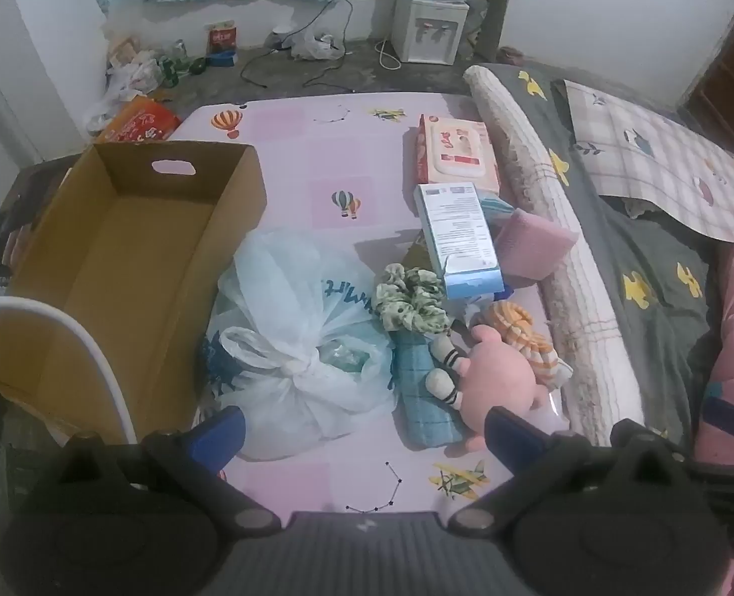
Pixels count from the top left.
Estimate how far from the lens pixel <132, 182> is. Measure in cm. 49
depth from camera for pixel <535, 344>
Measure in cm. 38
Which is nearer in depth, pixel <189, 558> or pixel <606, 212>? pixel <189, 558>
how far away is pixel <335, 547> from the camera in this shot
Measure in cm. 5
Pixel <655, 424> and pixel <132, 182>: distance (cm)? 85
